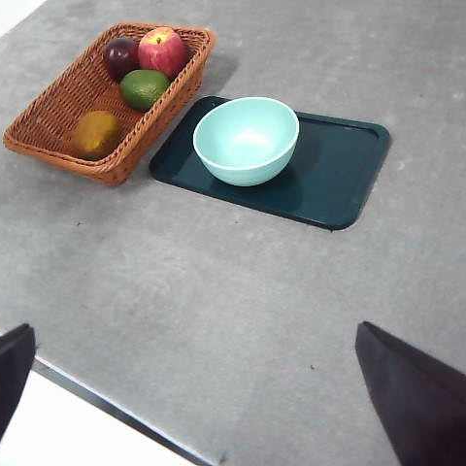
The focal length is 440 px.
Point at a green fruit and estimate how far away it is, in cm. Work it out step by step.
Pixel: (143, 86)
Edge pixels: (127, 104), (156, 70)
Span in the image = sqrt((156 - 127)**2 + (104 - 70)**2) = 45 px
True span ~ 6.1 cm
Distance from the camera = focal length * true span / span in the image = 440 * 6.1 / 45 = 59.6 cm
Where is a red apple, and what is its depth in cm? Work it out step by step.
Pixel: (162, 52)
Edge pixels: (140, 42), (186, 59)
Span in the image = sqrt((186 - 140)**2 + (59 - 42)**2) = 49 px
True span ~ 6.9 cm
Distance from the camera = focal length * true span / span in the image = 440 * 6.9 / 49 = 62.0 cm
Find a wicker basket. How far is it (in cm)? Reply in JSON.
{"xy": [39, 133], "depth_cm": 61.6}
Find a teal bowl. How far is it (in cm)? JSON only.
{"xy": [247, 138], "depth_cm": 54.4}
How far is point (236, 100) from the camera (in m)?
0.53
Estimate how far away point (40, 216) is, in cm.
56.6
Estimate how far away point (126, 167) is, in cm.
55.6
